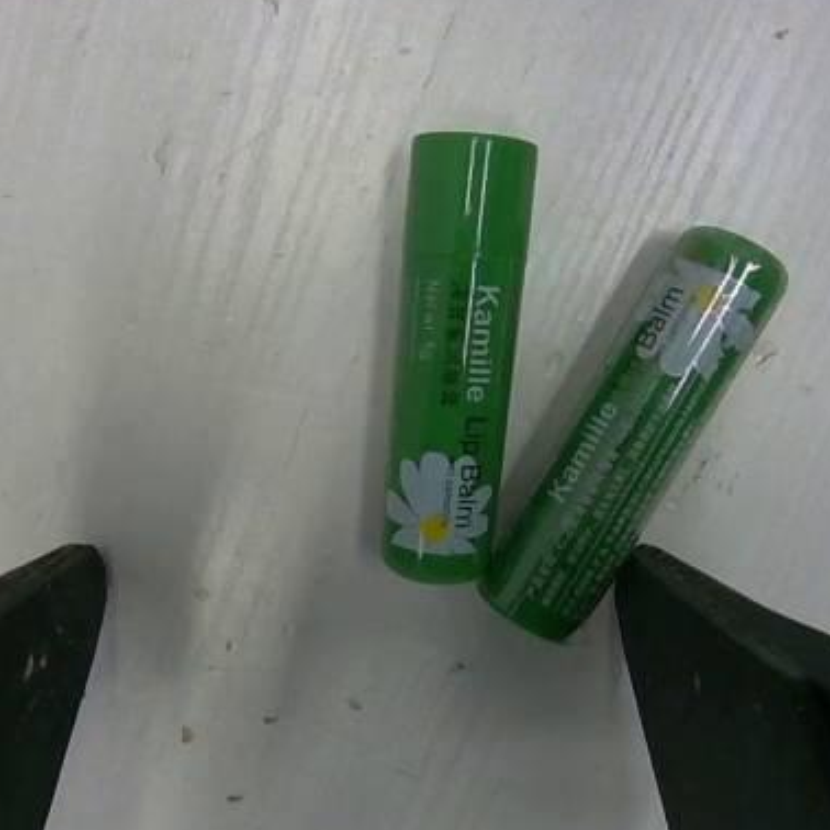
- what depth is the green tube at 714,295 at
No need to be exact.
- approximately 13 centimeters
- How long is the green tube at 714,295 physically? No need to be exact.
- approximately 7 centimeters
